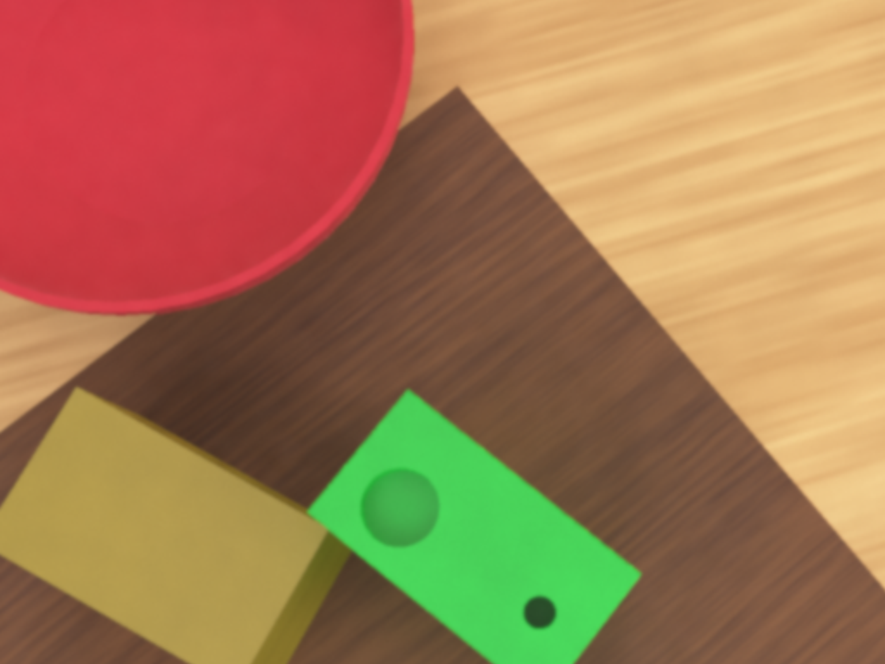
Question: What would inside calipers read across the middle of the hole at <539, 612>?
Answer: 0.8cm

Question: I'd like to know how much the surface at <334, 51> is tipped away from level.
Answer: 25 degrees

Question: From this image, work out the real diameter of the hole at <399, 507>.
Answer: 1.9cm

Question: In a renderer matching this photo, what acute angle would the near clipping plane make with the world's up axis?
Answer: 77 degrees

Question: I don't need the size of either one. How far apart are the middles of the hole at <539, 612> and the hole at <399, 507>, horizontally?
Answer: 4.1cm

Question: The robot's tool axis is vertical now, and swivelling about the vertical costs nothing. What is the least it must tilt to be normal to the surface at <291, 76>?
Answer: 0 degrees

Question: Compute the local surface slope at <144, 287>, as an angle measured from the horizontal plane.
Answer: 42 degrees

